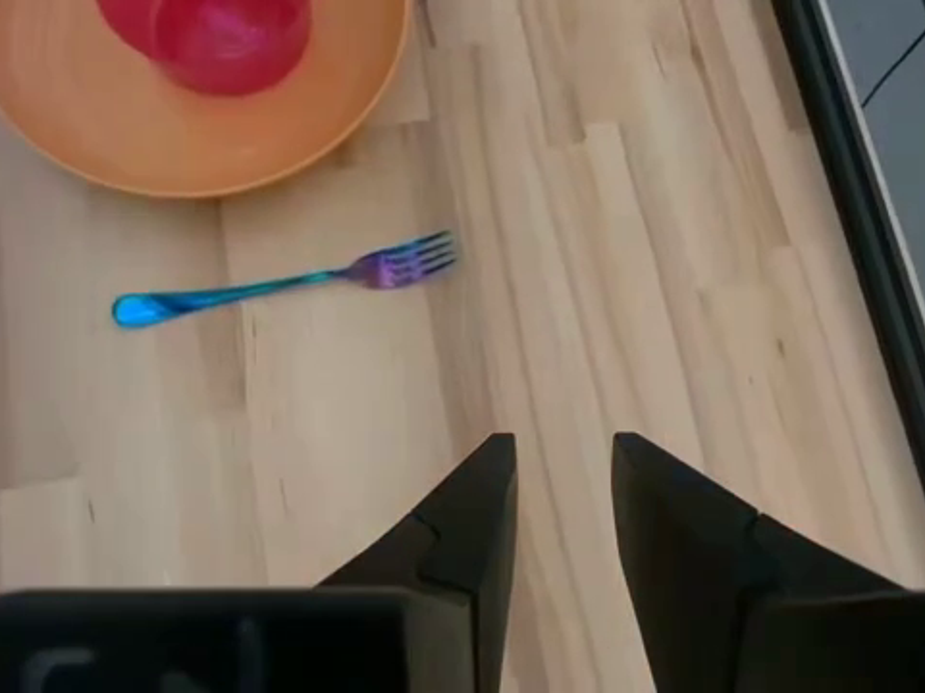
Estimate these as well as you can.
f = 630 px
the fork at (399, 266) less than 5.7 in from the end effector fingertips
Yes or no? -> No
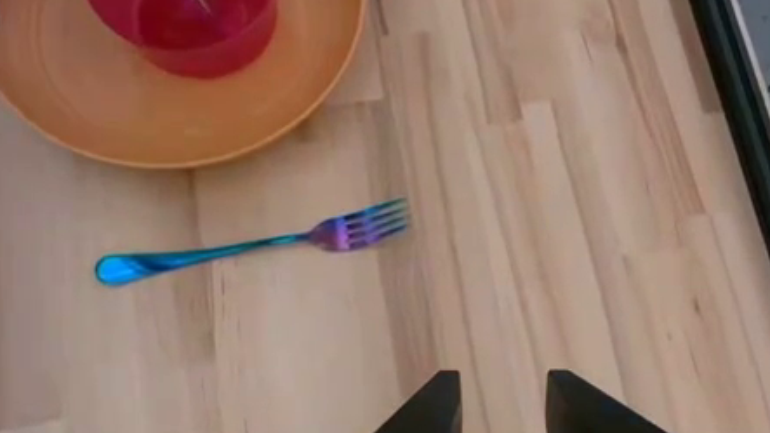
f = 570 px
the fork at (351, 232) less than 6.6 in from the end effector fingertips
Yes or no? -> No
